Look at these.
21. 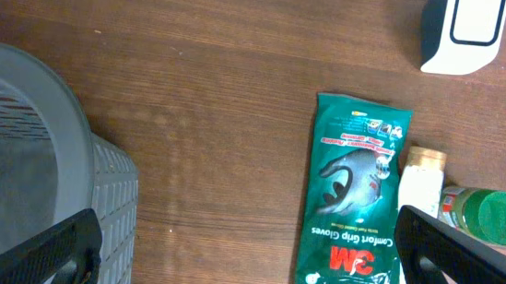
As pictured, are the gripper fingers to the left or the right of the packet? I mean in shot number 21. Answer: Left.
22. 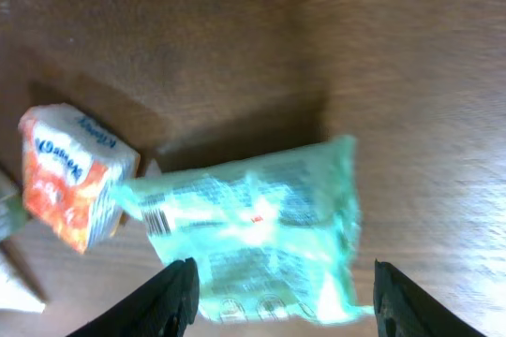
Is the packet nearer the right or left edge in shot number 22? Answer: Left.
